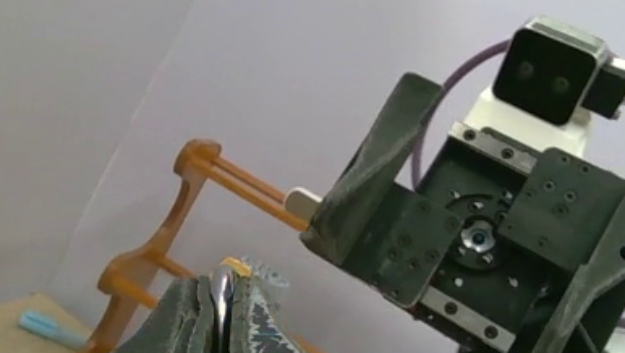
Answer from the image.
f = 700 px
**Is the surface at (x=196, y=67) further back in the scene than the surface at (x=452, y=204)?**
yes

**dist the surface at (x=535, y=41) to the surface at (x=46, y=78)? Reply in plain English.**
approx 55 cm

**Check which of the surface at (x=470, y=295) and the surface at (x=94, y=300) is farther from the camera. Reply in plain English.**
Probably the surface at (x=94, y=300).

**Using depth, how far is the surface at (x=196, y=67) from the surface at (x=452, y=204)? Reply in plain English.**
It comes to 63 cm.

